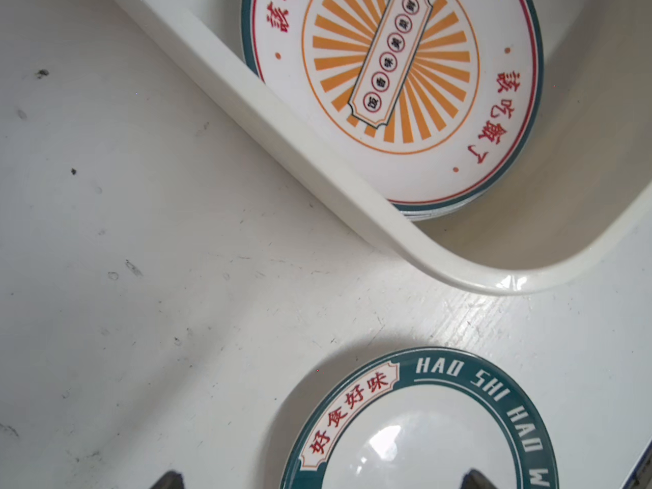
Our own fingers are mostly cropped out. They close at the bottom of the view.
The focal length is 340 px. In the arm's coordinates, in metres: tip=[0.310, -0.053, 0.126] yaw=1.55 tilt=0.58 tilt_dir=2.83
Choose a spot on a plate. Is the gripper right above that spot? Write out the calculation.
Plate: at (426, 416)
Spot straight below the gripper: (287, 396)
Offset right in the picture ≈ 0.088 m
Offset up in the picture ≈ -0.015 m
Picture right, in the arm's axes = (cos(yaw), sin(yaw)) = (cos(1.55), sin(1.55)) = (0.021, 1.000)
Picture up, in the arm's axes = (-sin(yaw), cos(yaw)) = (-1.000, 0.021)
Move = offset right * picture right + offset up * picture up = 0.088 * (0.021, 1.000) + (-0.015) * (-1.000, 0.021) = (0.017, 0.088) m
Target = tip + move = (0.310, -0.053) + (0.017, 0.088) = (0.327, 0.035) m
Length of the move = sqrt(0.017^2 + 0.088^2) = 0.090 m
Lined up (within 0.02 m)? 0.090 >= 0.02, so no
